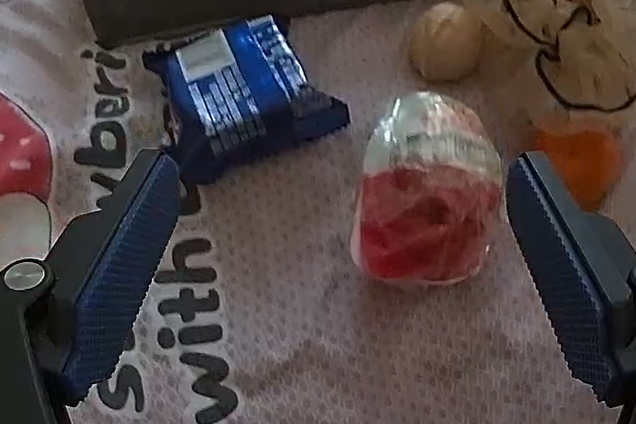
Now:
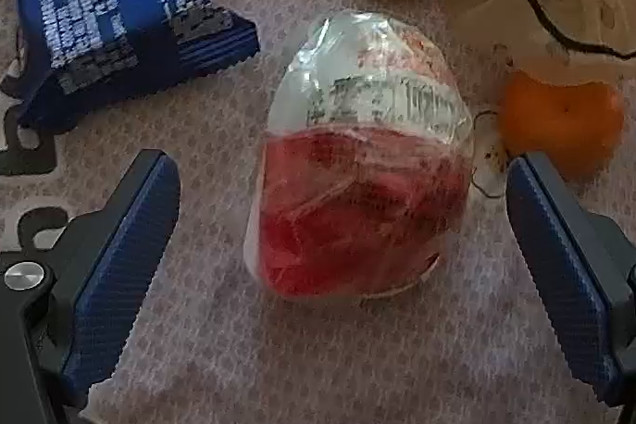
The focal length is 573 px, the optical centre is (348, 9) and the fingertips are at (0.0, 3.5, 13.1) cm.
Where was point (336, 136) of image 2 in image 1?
[409, 170]
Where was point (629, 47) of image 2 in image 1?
[613, 104]
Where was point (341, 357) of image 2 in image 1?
[415, 329]
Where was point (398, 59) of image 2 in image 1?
[448, 121]
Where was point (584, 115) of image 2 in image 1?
[586, 156]
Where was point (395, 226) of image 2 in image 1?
[450, 227]
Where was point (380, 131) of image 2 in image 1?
[438, 166]
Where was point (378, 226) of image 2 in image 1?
[438, 227]
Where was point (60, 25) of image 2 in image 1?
[208, 107]
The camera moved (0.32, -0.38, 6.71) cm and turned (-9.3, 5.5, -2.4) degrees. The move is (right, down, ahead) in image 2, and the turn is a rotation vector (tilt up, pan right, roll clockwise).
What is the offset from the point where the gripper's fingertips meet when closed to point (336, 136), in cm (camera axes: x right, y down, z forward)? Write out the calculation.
Same point in image 1: (409, 170)
Lens distortion: too large to triangulate
Estimated depth ≈ 11.6 cm
Right of the camera = (x - centre x) · depth / focal length = (336 - 348) · 11.6 / 573 = -0.2 cm
Down from the camera = (y - centre y) · depth / focal length = (136 - 9) · 11.6 / 573 = 2.6 cm
From the fingertips = (right, down, depth) - fingertips = (-0.2, 2.6, 11.6) - (0.0, 3.5, 13.1) = (-0.2, -0.9, -1.5) cm
Would closing now pinch that exact spot? maybe
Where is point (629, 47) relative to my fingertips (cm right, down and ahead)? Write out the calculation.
Same point in image 1: (613, 104)
Lens distortion: large, but it mostly cancels out here
Without the rotation = (613, 104) rotated by (9.3, -5.5, 2.4) degrees = (544, 18)
Parallax in x = 544 - 629 = -85 px
Pixels from centre = 544 - 348 = 196 px
Depth = (focal length · move right - pixels from centre · move ahead) / parallax = (573 · 0.32 - 196 · 6.71) / (-85) = (183.36 - 1315.16) / (-85) = -1131.8 / (-85) = 13.3 cm
Right of the camera ≈ 7.1 cm
Down from the camera ≈ 1.0 cm
From the fingertips = (right, down, depth) - fingertips = (7.1, 1.0, 13.3) - (0.0, 3.5, 13.1) = (7.1, -2.5, 0.2) cm
Would closing now pinch that exact spot? no
